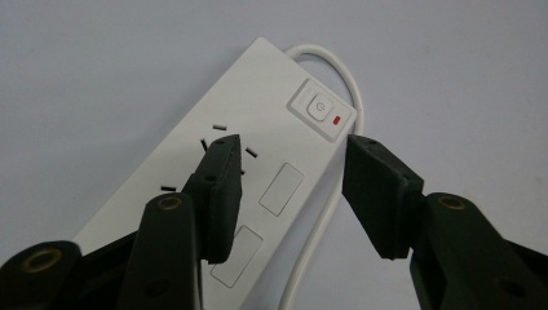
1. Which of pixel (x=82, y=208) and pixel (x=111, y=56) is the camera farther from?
pixel (x=111, y=56)
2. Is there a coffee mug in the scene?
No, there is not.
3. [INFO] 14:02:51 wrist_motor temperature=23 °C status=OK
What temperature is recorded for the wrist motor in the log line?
23 °C
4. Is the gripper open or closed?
It is open.
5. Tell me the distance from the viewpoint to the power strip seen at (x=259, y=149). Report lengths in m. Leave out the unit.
0.16
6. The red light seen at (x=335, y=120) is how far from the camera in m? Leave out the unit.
0.18
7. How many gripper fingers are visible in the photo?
Two gripper fingers are visible.
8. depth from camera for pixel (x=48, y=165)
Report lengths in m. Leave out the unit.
0.16
